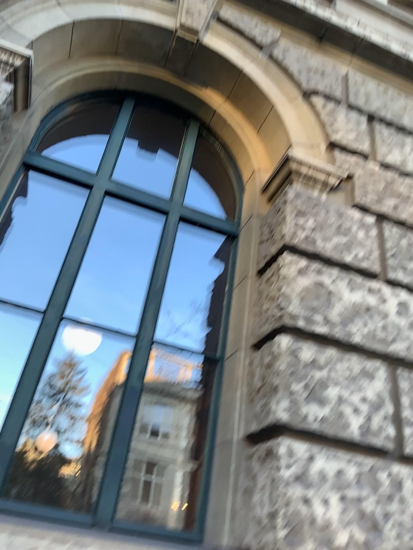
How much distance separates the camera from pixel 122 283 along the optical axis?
2.89m

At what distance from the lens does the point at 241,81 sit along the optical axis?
3.50 metres

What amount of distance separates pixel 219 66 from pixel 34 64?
1.35 m

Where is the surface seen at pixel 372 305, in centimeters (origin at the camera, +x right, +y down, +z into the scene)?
(93, 20, 257)

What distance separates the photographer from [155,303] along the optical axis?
2830mm

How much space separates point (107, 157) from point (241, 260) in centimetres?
122

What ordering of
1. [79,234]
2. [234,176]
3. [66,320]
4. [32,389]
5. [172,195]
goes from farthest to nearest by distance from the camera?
[234,176]
[172,195]
[79,234]
[66,320]
[32,389]

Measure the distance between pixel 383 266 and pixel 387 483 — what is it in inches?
47.3

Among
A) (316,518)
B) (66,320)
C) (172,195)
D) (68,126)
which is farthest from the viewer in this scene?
(68,126)

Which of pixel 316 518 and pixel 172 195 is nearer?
pixel 316 518

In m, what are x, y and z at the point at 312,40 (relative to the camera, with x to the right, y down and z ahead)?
(0.89, -1.93, 3.85)

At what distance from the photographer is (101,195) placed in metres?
3.08

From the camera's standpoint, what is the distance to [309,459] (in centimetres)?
207

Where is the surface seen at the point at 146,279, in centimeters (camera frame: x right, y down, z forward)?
(-39, 6, 299)

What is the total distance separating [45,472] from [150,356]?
2.64 ft

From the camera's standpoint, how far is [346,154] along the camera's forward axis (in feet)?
10.7

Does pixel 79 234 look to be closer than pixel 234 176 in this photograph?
Yes

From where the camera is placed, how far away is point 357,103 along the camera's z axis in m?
3.70

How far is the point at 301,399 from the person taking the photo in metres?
2.17

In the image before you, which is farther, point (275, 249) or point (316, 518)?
point (275, 249)

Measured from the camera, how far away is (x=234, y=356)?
2.63m

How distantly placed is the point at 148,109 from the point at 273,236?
5.65 ft

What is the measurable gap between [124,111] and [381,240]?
2111mm
